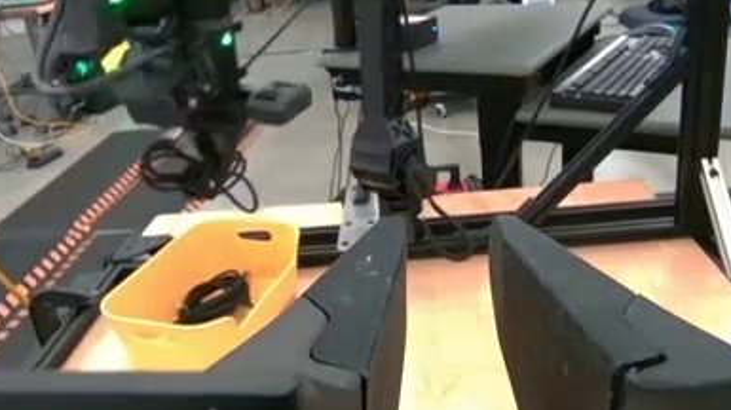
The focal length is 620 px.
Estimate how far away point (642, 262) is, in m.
0.707
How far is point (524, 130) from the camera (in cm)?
101.7
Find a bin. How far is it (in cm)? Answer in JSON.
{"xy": [168, 297], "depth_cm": 68.0}
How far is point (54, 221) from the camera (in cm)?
284.8
